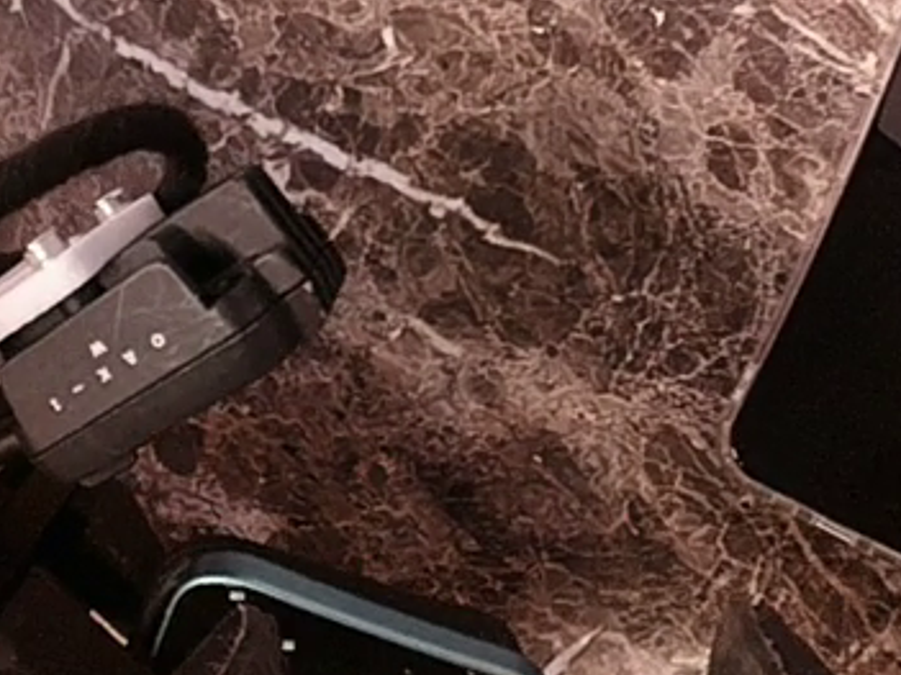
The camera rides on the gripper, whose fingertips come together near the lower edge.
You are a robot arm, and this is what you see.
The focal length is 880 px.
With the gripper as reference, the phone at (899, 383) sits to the right.
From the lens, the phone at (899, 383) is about 0.20 meters away.
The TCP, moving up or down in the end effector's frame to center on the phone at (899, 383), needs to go 0.04 meters down.
